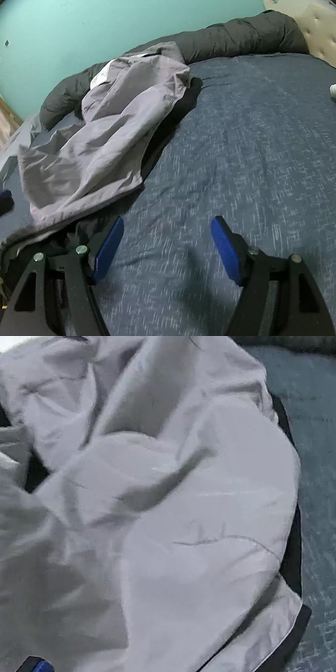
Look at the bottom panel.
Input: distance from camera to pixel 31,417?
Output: 400 millimeters, roughly.
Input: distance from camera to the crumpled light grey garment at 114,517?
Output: 299 millimeters, roughly.
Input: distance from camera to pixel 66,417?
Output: 408 millimeters, roughly.
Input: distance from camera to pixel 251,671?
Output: 213 millimeters, roughly.
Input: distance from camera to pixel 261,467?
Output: 348 millimeters, roughly.
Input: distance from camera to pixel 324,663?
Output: 255 millimeters, roughly.
